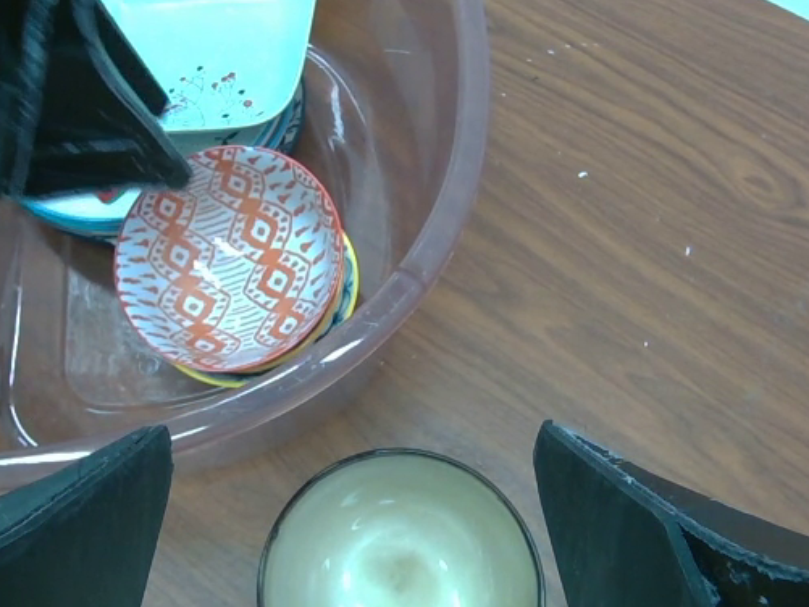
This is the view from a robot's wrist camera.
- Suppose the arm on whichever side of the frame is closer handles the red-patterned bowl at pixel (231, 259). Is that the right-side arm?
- No
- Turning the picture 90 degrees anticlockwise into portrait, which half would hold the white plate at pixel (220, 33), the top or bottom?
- Bottom
